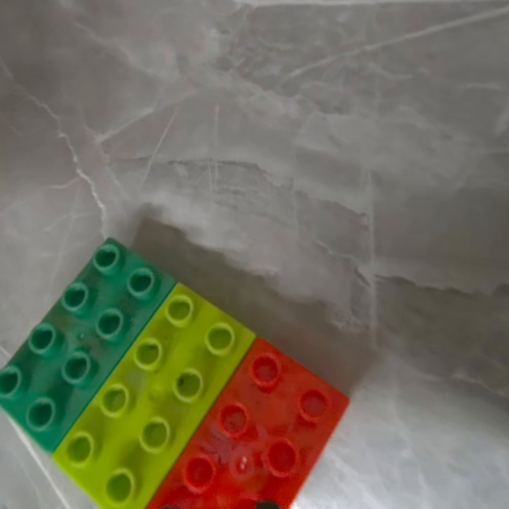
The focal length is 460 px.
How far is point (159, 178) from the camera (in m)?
0.176
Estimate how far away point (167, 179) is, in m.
0.175
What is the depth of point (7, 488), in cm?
21.7
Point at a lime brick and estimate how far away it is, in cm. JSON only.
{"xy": [131, 434], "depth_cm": 13.7}
